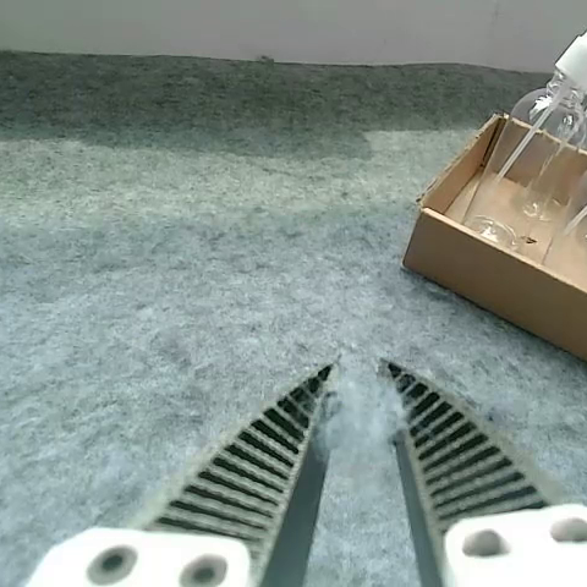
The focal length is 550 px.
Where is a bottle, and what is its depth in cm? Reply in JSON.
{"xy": [585, 64], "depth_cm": 26.8}
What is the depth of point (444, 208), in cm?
35.4
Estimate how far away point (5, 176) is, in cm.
29.4
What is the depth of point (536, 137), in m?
0.299
